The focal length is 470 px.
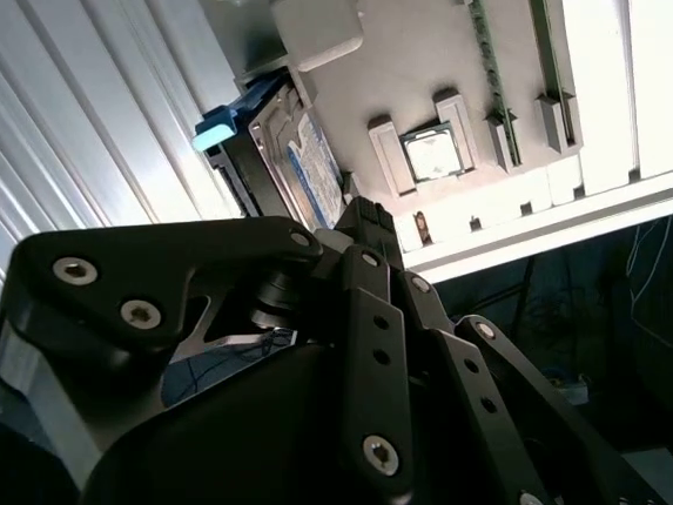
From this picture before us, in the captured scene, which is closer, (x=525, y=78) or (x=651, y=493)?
(x=651, y=493)

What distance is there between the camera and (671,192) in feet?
1.14

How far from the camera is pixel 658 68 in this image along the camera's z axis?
12.15 inches

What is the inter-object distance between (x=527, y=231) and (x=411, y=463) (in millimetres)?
339

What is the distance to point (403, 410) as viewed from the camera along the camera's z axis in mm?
76

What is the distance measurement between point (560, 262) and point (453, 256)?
103.5cm

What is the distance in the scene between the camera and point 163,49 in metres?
0.31

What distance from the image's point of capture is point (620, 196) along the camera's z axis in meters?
0.35

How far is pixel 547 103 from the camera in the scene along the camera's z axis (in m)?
0.30

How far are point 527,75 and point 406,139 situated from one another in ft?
0.29

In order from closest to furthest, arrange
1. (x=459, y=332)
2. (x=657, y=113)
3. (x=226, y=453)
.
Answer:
(x=226, y=453) → (x=459, y=332) → (x=657, y=113)

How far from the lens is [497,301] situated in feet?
4.33

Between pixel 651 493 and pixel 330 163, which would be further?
pixel 330 163

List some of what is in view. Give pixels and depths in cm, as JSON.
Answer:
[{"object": "disk", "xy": [313, 175], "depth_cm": 25.3}]

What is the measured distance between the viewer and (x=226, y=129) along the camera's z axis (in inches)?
6.77

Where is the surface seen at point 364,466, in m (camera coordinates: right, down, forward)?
(0.004, 0.029, 0.062)

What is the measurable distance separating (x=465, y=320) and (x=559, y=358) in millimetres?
1505

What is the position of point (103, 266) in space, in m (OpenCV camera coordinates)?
(-0.039, 0.002, 0.077)
